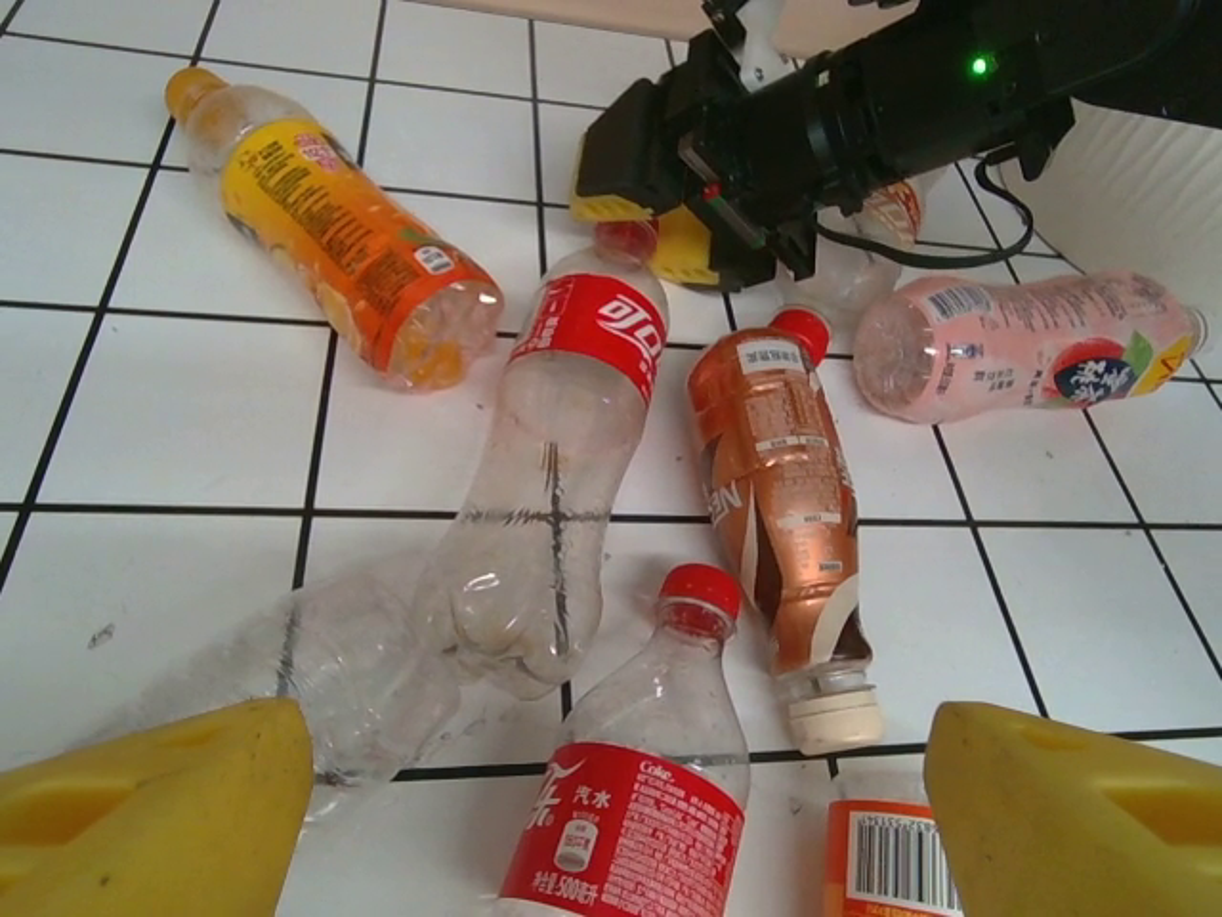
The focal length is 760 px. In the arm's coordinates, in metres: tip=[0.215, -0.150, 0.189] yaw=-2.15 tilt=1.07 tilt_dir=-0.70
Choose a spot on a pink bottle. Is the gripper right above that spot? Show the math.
Pink bottle: pixel (1024, 344)
Where the gripper would land: (502, 869)
Offset right in the picture ≈ 0.225 m
Offset up in the picture ≈ 0.222 m
Picture right, in the arm's axes = (cos(yaw), sin(yaw)) = (cos(-2.15), sin(-2.15)) = (-0.547, -0.837)
Picture up, in the arm's axes = (-sin(yaw), cos(yaw)) = (0.837, -0.547)
Move = offset right × picture right + offset up × picture up = 0.225 × (-0.547, -0.837) + 0.222 × (0.837, -0.547) = (0.063, -0.310) m
Goal = tip + move = (0.215, -0.150) + (0.063, -0.310) = (0.278, -0.460) m
Length of the move = √(0.063² + (-0.310)²) = 0.316 m
Lined up (within 0.02 m)? 0.316 ≥ 0.02, so no
